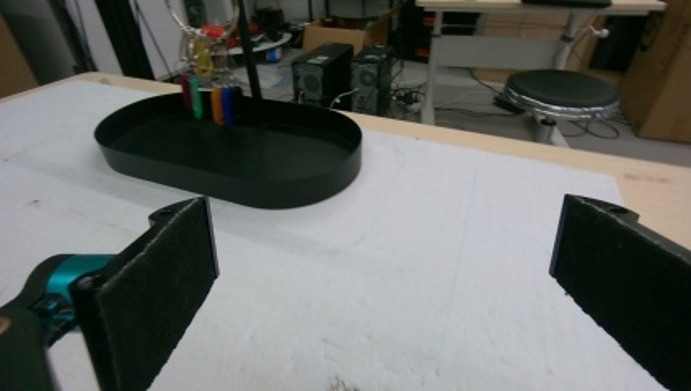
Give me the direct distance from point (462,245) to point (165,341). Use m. 0.238 m
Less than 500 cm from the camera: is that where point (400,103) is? yes
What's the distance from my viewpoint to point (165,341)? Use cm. 7.0 cm
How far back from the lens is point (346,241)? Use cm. 27.7 cm
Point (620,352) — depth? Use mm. 202 mm
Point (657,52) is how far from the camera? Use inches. 68.8 in
